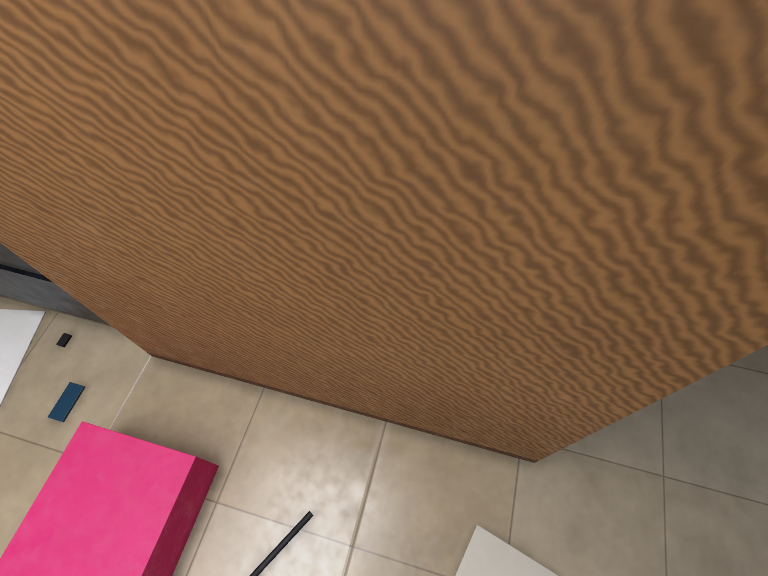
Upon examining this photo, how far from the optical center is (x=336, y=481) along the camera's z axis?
142.1cm

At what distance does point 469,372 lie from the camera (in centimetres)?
90.1

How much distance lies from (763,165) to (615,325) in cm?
29.5

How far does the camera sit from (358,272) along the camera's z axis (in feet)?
2.195

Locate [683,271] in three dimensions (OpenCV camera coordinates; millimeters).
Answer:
(321, -18, 474)

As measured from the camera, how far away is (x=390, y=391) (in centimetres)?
117.7

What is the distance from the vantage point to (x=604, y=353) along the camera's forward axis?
0.678m

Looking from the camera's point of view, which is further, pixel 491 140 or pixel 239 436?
pixel 239 436

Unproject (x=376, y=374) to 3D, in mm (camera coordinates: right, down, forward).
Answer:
(-18, 211, 1082)

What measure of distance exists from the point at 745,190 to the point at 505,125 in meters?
0.207

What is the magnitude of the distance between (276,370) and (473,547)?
79.0 centimetres

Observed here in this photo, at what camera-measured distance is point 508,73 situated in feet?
1.111

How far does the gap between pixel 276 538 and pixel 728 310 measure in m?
1.328

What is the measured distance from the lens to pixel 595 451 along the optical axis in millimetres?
1454

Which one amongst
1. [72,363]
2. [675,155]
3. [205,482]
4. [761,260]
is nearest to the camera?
[675,155]

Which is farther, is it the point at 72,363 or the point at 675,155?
the point at 72,363

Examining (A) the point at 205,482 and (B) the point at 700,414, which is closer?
(A) the point at 205,482

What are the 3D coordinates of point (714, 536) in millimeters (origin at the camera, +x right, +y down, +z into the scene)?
(994, 748, 1332)

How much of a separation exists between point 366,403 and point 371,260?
2.735 feet

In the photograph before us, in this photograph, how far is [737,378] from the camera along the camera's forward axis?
1566 millimetres

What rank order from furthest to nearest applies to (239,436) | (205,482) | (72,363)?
(72,363), (239,436), (205,482)

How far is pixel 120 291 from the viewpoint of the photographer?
1067mm

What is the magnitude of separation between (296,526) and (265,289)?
893 mm
